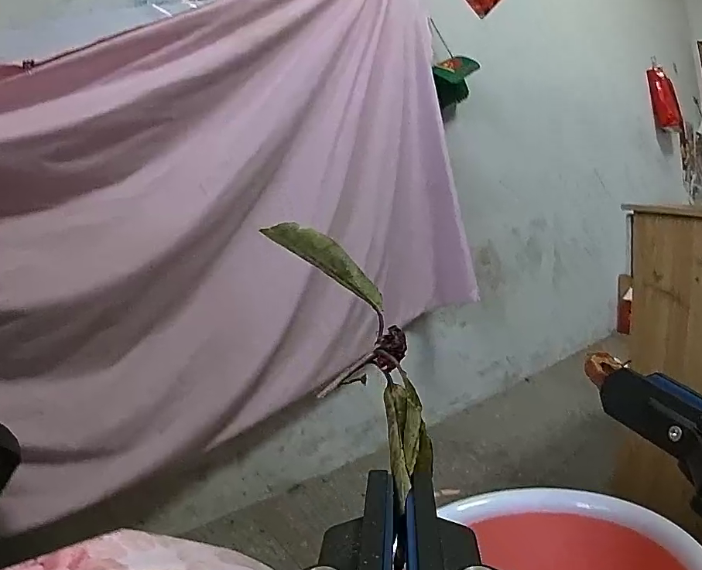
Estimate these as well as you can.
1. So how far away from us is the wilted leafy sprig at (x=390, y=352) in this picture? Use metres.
~0.14 meters.
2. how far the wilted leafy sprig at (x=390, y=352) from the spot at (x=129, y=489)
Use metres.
~1.11 meters.
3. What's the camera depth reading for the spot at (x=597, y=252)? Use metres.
~2.00 meters.
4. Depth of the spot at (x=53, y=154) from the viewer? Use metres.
~0.80 meters.
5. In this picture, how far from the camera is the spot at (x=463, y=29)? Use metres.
~1.44 meters.
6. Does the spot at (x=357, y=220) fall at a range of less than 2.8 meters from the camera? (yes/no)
Yes.
